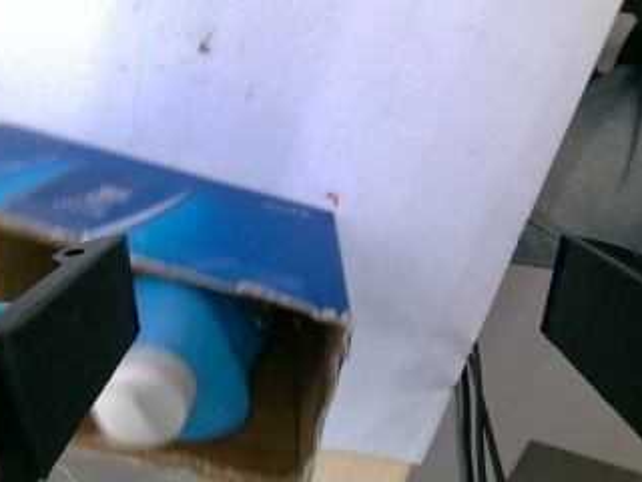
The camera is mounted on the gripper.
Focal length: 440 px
From where the camera is, is pixel (x=388, y=418) the more distant one compared to pixel (x=165, y=131)? Reply YES or NO.
Answer:
YES
